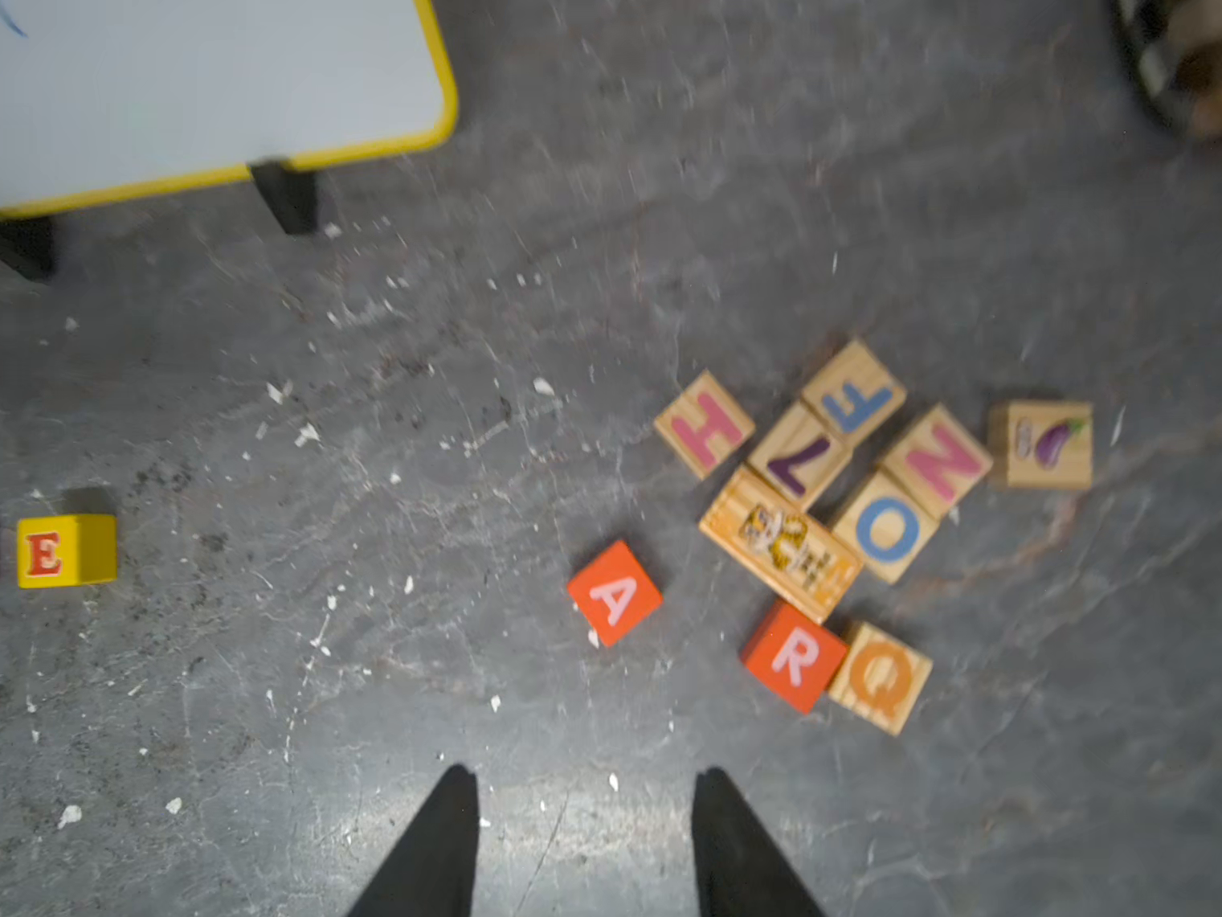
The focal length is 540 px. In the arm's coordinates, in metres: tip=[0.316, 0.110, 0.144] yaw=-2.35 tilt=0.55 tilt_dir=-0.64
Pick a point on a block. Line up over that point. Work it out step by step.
Block: pixel (613, 593)
Spot straight below the gripper: (621, 642)
Offset right in the image: about -0.003 m
Offset up in the image: about 0.018 m
Image right, in the arm's axes = (cos(yaw), sin(yaw)) = (cos(-2.35), sin(-2.35)) = (-0.703, -0.711)
Image up, in the arm's axes = (-sin(yaw), cos(yaw)) = (0.711, -0.703)
Move = offset right * image right + offset up * image up = -0.003 * (-0.703, -0.711) + 0.018 * (0.711, -0.703) = (0.015, -0.011) m
Goal = tip + move = (0.316, 0.110) + (0.015, -0.011) = (0.331, 0.099) m
Length of the move = sqrt(0.015^2 + (-0.011)^2) = 0.019 m
Lined up before the move (within 0.02 m)? 0.019 < 0.02, so yes
